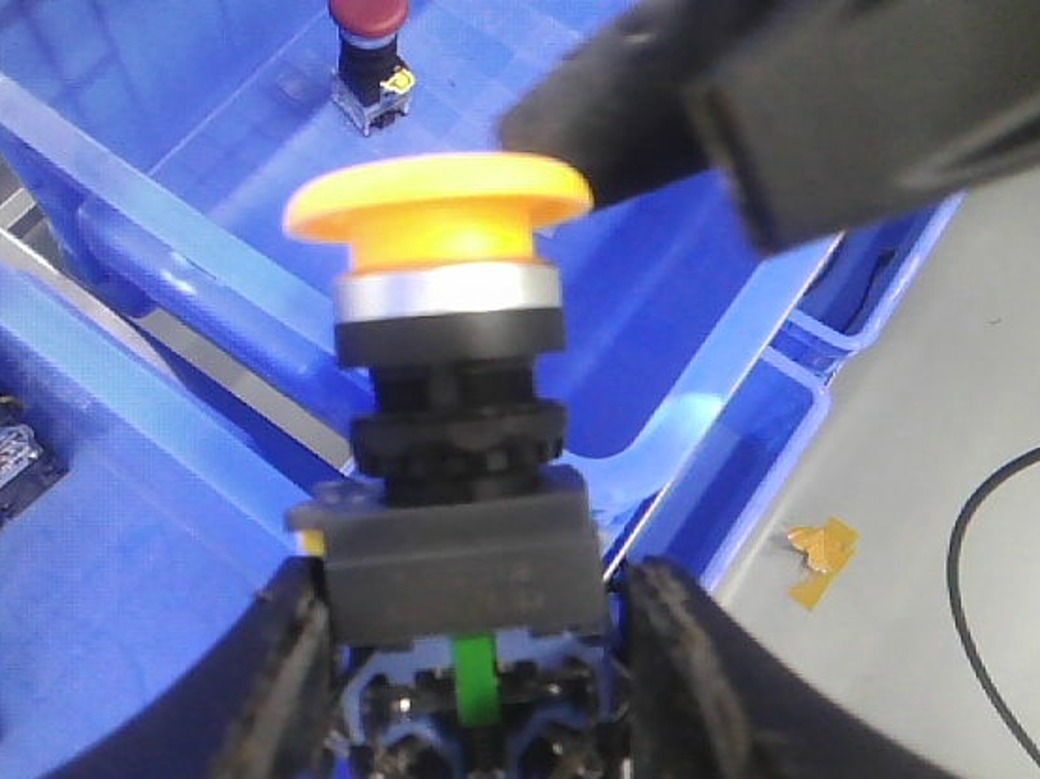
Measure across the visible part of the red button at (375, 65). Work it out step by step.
Actual size ~ 3.8 cm
Edge pixels: (337, 68), (405, 64)
Apparent size = sqrt((405 - 337)**2 + (68 - 64)**2) = 68 px
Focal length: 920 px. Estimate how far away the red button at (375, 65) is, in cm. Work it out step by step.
Distance from the camera = focal length * actual size / apparent size = 920 * 3.8 / 68 = 51.4 cm
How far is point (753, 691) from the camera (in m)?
0.089
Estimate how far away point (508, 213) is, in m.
0.117
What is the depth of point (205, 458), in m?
0.286
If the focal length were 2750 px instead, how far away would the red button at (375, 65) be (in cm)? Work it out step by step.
Distance from the camera = focal length * actual size / apparent size = 2750 * 3.8 / 68 = 153.7 cm
